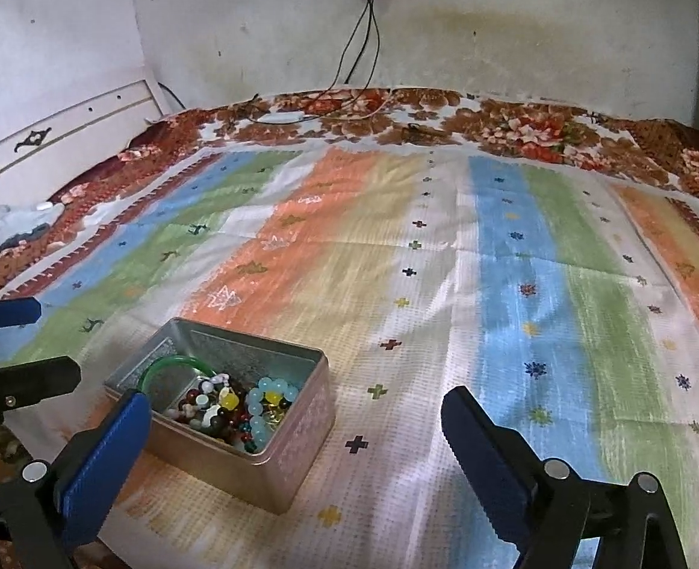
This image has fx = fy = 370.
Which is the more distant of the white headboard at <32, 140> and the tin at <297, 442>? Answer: The white headboard.
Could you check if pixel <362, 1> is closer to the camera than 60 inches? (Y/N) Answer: Y.
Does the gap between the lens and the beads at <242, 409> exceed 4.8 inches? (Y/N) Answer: Y.
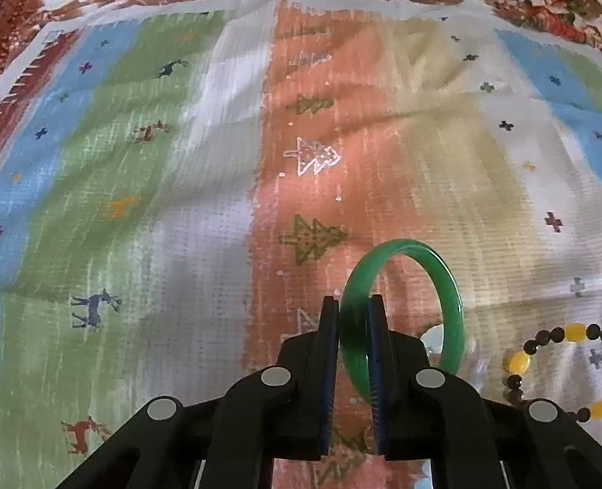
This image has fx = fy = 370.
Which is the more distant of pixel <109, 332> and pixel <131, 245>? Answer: Pixel <131, 245>.
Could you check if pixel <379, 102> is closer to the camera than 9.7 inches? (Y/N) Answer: N.
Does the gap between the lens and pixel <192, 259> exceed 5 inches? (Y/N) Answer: Y.
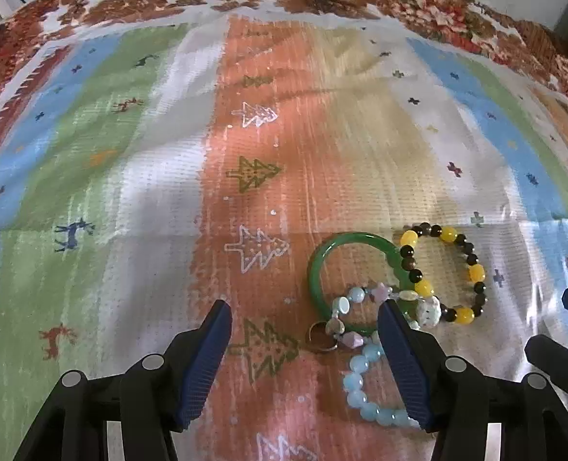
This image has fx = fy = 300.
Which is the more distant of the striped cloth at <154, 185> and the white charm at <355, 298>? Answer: The striped cloth.
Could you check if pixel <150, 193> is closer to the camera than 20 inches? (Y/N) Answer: Y.
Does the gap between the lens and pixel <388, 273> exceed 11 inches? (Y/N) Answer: N.
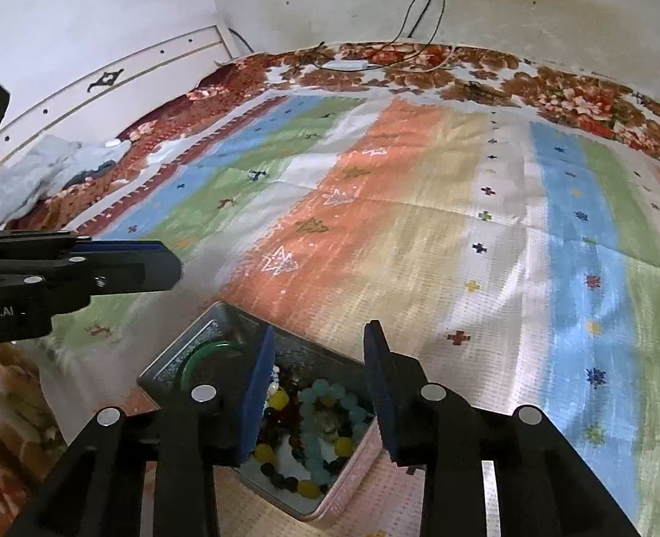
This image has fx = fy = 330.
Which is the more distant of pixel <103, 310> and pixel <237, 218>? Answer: Pixel <237, 218>.
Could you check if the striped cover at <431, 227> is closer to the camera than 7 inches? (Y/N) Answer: N.
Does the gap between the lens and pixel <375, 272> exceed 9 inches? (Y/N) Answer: Y.
